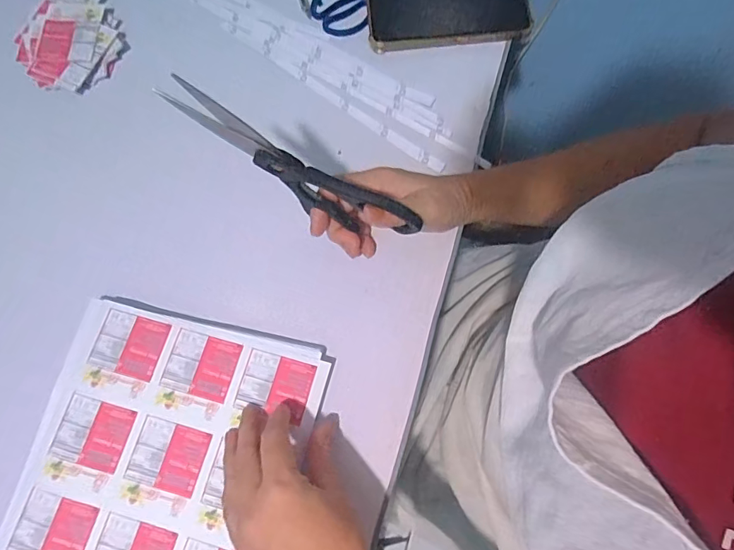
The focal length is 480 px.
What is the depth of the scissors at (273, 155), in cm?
33.8
